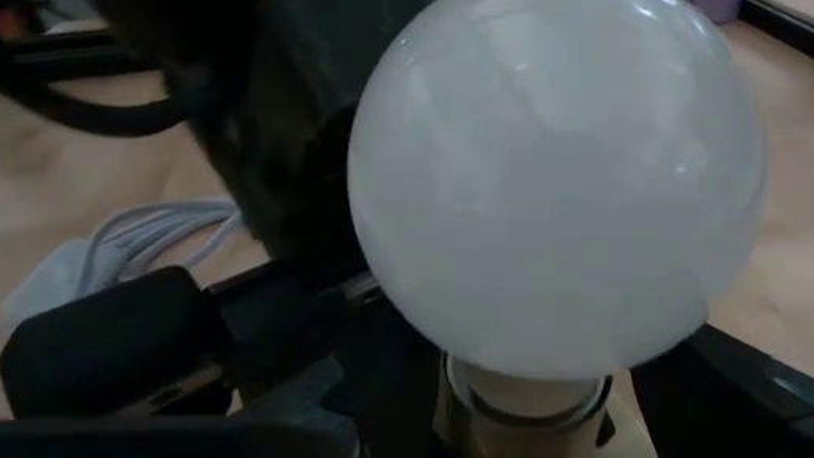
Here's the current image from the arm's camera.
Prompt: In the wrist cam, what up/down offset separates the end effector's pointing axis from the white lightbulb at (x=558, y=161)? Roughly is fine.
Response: On the wrist cam picture, the white lightbulb at (x=558, y=161) is away from where the fingers aim, vertically, by 40 mm up.

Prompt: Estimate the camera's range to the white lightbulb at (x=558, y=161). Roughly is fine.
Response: From the viewpoint of this photo, the white lightbulb at (x=558, y=161) is 65 mm away.

